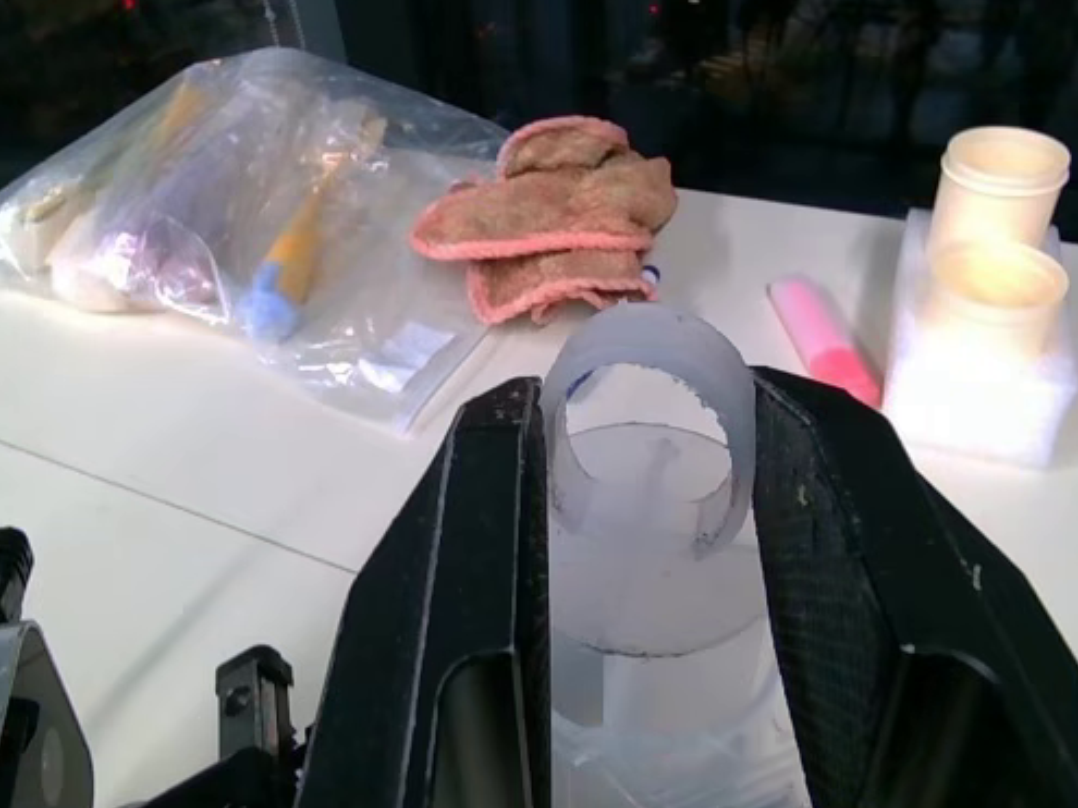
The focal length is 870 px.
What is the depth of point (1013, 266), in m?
0.395
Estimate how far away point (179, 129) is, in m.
0.637
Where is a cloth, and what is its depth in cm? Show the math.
Pixel: (554, 216)
Opposite edges: (415, 248), (675, 192)
Apparent span = sqrt((675 - 415)^2 + (248 - 192)^2) = 266 px
Actual span: about 17.4 cm
Distance = focal length * actual span / apparent span = 870 * 17.4 / 266 = 56.9 cm
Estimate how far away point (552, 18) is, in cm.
104.6
